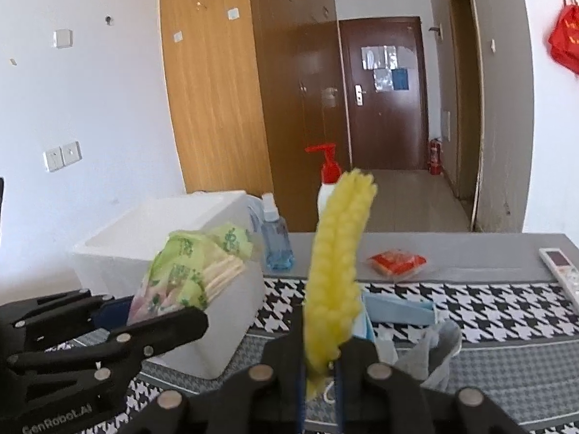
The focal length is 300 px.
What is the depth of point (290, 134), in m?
1.751
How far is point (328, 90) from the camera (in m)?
2.657
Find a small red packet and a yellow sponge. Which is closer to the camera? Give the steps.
Small red packet: at (392, 262), depth: about 43.8 cm
Yellow sponge: at (335, 236), depth: about 9.1 cm
Depths: 9.1 < 43.8
Closer: yellow sponge
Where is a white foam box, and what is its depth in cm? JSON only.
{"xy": [113, 260], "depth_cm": 23.7}
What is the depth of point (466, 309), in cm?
35.2
